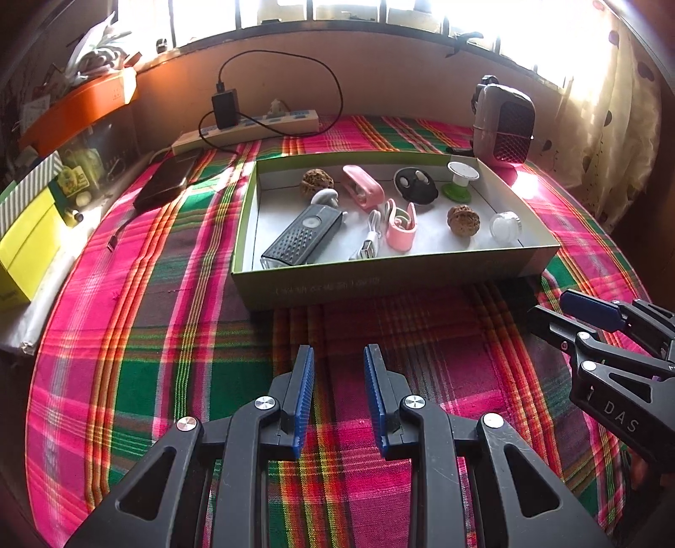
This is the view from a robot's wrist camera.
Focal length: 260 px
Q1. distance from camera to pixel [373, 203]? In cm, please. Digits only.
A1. 21.2

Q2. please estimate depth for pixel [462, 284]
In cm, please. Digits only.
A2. 16.6

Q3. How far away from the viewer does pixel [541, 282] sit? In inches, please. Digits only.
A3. 6.8

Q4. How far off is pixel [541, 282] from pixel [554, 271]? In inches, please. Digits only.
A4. 1.3

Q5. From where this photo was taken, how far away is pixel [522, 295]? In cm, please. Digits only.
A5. 16.4

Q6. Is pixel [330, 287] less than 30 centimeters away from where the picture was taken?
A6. Yes.

